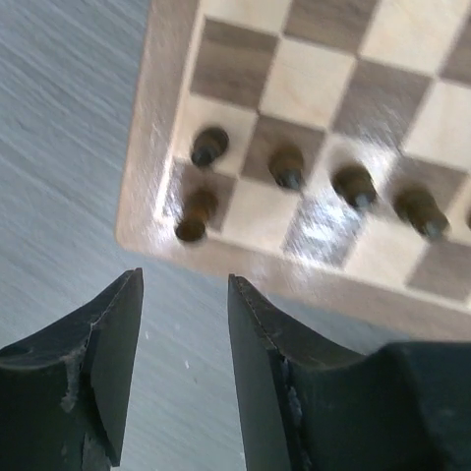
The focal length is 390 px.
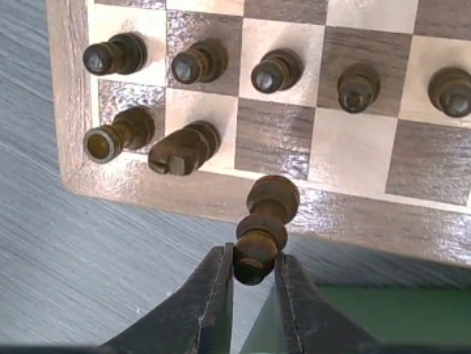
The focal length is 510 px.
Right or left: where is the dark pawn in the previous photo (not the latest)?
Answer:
right
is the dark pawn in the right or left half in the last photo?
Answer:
left
